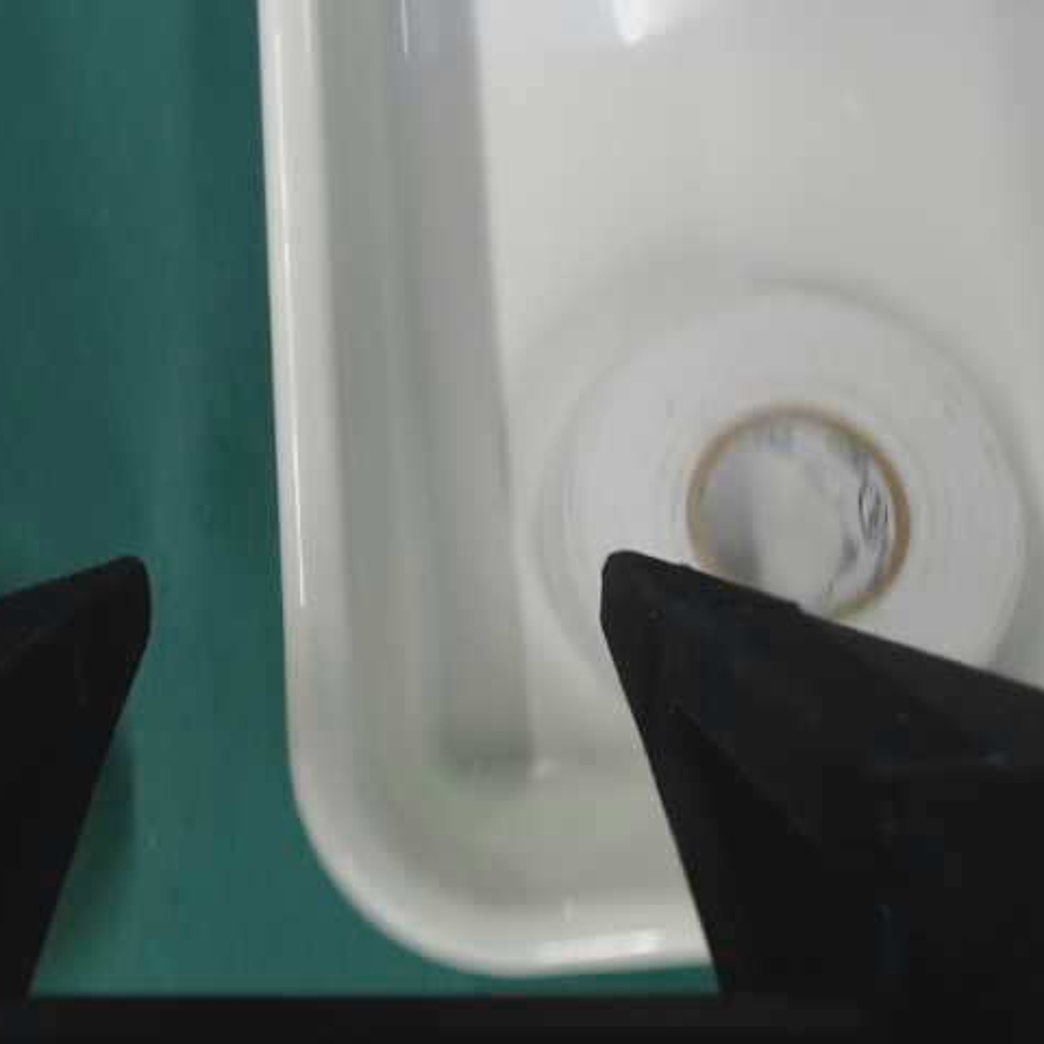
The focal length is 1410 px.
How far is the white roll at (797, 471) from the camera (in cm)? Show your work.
Real size: about 7.6 cm
Endpoints: (563, 454), (1016, 488)
Apparent size = sqrt((1016 - 563)^2 + (488 - 454)^2) = 454 px
Distance from the camera = focal length * real size / apparent size = 1410 * 7.6 / 454 = 23.6 cm
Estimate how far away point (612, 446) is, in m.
0.227
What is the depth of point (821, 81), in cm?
26.3
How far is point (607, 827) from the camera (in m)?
0.229
